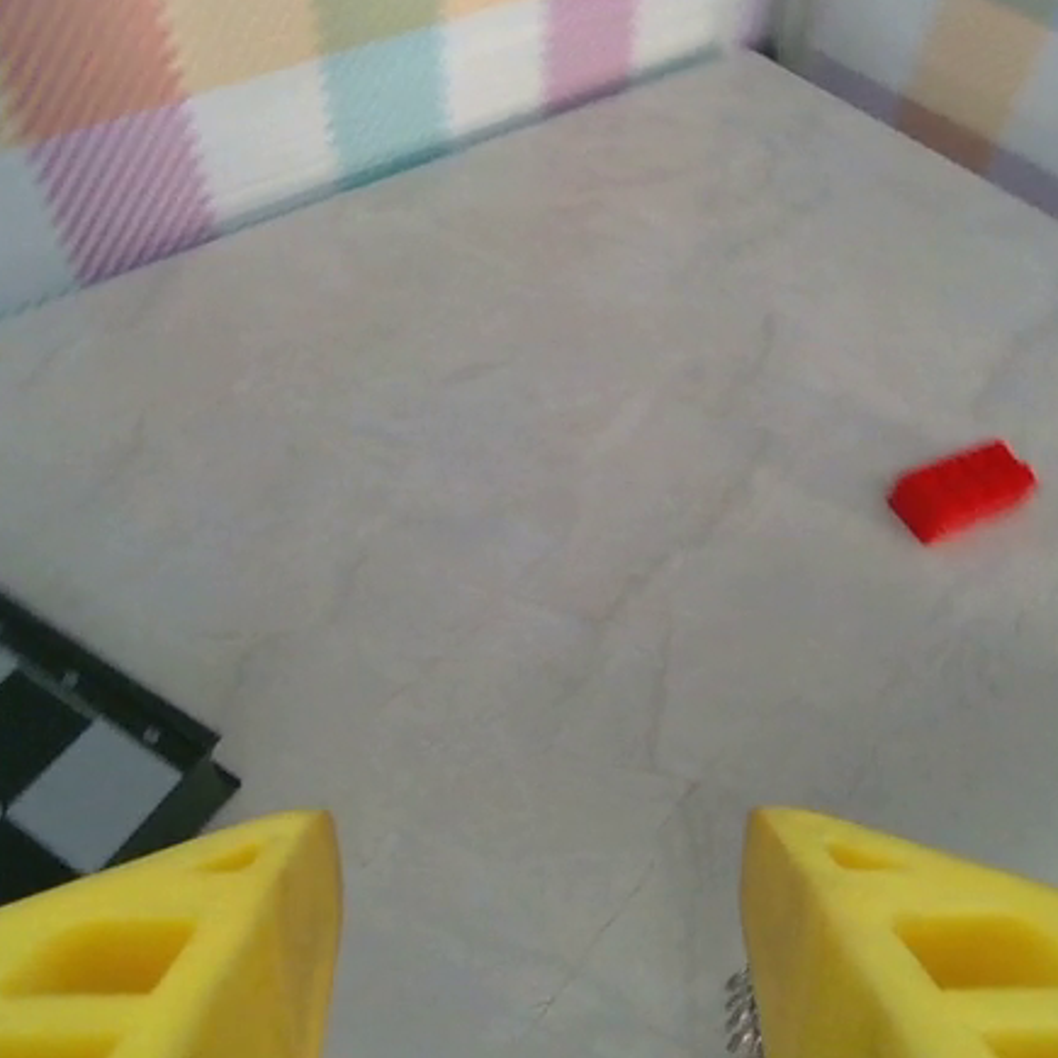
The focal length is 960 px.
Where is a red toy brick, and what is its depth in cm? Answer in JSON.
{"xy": [976, 485], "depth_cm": 45.1}
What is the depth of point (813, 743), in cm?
38.5
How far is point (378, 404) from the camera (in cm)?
49.2
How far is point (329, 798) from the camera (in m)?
0.359
